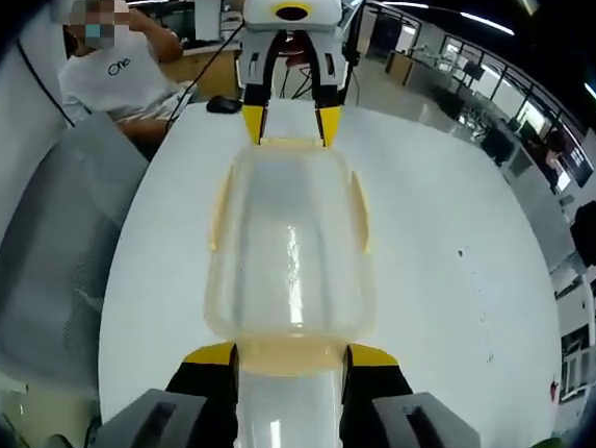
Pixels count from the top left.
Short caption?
Robot grippers at a clear plastic container
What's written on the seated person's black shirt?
The shirt is white; it says "One".
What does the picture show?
A translucent plastic container sits on a white table between black and yellow robot grippers, with a person seated nearby in an office-like room.
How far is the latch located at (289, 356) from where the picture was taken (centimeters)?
Approximately 10.3cm.
